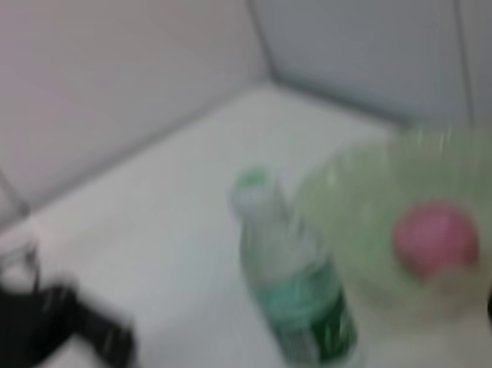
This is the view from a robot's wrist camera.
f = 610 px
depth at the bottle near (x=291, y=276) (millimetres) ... 374
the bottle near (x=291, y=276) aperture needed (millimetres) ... 55
